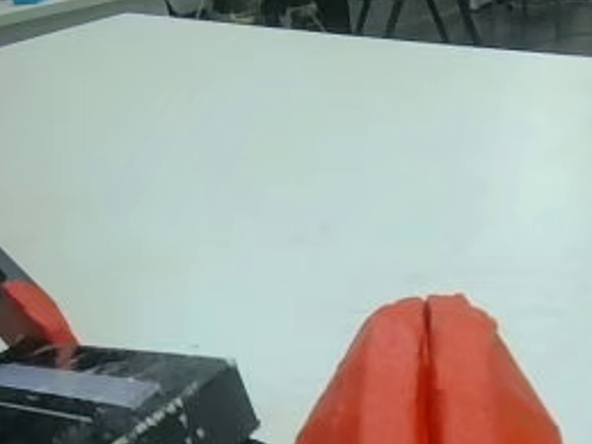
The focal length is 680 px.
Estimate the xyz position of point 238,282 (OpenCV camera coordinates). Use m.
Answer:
(-0.028, 0.030, 0.351)

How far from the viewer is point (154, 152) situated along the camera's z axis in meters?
0.55

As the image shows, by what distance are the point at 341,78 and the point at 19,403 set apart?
0.50m

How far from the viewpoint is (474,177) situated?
16.95 inches

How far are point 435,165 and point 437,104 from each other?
0.425 ft

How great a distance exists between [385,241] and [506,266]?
0.227 feet

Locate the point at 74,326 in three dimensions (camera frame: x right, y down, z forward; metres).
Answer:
(-0.101, 0.049, 0.336)

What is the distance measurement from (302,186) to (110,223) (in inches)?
4.54

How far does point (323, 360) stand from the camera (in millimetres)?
281

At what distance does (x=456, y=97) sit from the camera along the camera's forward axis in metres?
0.58

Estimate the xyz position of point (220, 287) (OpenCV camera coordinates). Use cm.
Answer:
(-3.7, 3.2, 34.9)

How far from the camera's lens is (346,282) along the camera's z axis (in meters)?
0.34

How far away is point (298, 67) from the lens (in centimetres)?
72.0

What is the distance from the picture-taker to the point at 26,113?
0.68 metres

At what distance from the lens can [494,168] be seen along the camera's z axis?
442 mm

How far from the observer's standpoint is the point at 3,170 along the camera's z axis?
54.3 centimetres
